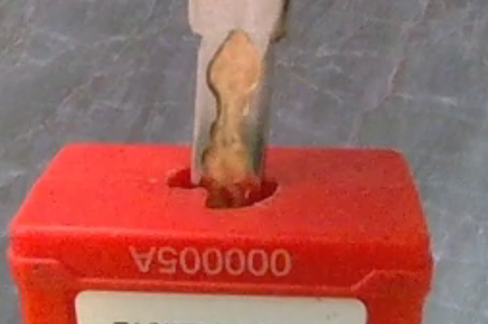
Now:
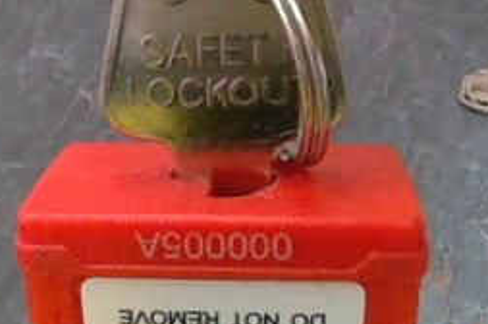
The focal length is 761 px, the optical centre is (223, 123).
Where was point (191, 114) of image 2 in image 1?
moved
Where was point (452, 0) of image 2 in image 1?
out of view
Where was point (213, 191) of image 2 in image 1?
moved
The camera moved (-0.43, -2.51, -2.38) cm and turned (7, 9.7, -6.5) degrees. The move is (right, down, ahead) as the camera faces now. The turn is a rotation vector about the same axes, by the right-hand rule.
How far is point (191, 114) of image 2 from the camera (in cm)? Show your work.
Match in image 1: it moved, so can't triangulate
Depth ≈ 7.7 cm
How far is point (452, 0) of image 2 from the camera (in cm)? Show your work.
Match in image 1: out of view, so can't triangulate
Depth ≈ 42.9 cm
